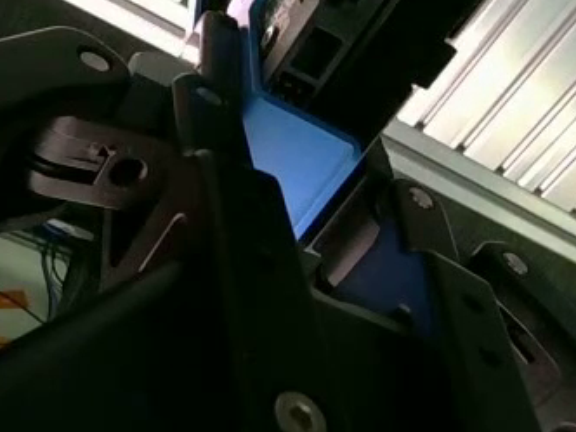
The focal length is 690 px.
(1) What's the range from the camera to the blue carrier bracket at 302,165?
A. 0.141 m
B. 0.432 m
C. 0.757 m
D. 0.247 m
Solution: A. 0.141 m
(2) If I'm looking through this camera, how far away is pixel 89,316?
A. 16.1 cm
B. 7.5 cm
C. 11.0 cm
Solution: B. 7.5 cm
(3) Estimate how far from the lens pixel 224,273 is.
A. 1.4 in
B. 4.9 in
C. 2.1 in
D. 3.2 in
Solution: D. 3.2 in
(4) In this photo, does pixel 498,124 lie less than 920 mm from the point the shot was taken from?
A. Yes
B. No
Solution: A. Yes
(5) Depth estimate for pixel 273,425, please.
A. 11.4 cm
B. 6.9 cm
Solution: B. 6.9 cm
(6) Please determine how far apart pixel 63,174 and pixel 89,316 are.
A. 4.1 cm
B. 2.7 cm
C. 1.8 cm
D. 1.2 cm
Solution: A. 4.1 cm
